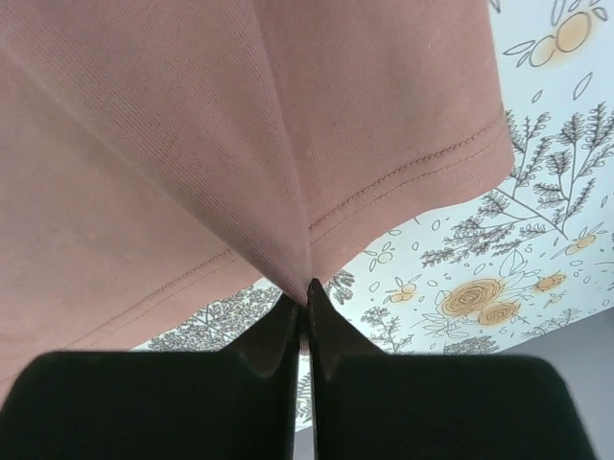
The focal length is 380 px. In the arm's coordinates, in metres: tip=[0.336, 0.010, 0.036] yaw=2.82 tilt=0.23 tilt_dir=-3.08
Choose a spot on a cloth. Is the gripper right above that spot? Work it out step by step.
Cloth: pixel (197, 148)
Going straight down, the gripper lands at: (292, 241)
Offset right in the picture ≈ -0.029 m
Offset up in the picture ≈ 0.060 m
Picture right, in the arm's axes = (cos(yaw), sin(yaw)) = (cos(2.82), sin(2.82)) = (-0.949, 0.316)
Picture up, in the arm's axes = (-sin(yaw), cos(yaw)) = (-0.316, -0.949)
Move = offset right × picture right + offset up × picture up = -0.029 × (-0.949, 0.316) + 0.060 × (-0.316, -0.949) = (0.009, -0.066) m
Target = tip + move = (0.336, 0.010) + (0.009, -0.066) = (0.345, -0.056) m
Distance to move = √(0.009² + (-0.066)²) = 0.067 m
Lined up (within 0.02 m)? 0.067 ≥ 0.02, so no
